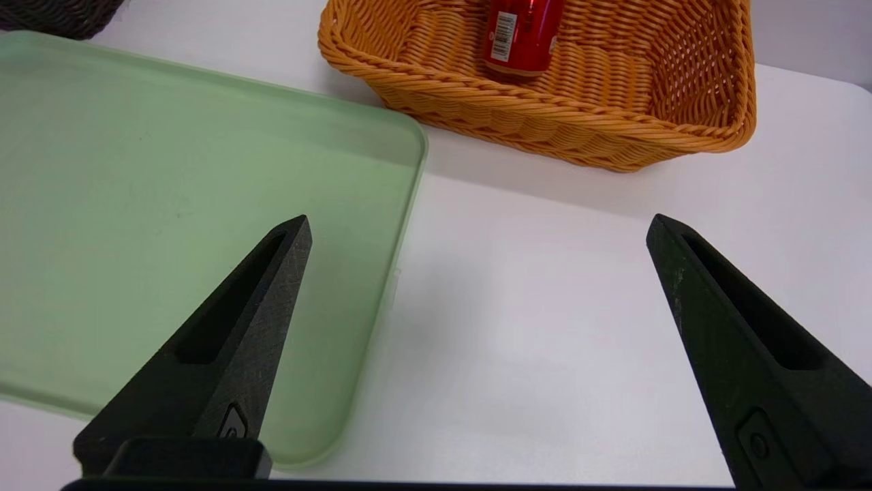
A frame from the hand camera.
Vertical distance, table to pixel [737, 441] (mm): 218
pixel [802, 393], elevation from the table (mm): 234
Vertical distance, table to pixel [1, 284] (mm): 0
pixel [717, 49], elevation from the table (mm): 75
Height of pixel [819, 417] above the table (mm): 236
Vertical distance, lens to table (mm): 300
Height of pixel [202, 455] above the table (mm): 238
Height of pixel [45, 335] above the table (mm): 0
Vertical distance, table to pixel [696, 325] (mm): 212
